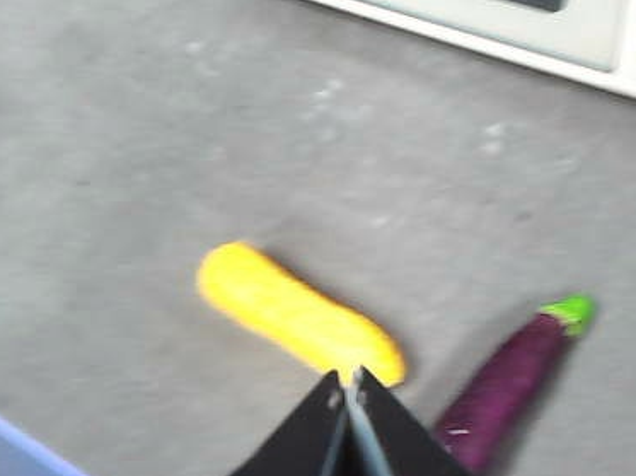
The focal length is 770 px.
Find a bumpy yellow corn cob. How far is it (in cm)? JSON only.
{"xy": [239, 280], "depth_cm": 42.9}
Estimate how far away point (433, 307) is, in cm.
44.0
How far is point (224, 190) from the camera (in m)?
0.507
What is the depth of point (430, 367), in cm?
42.2
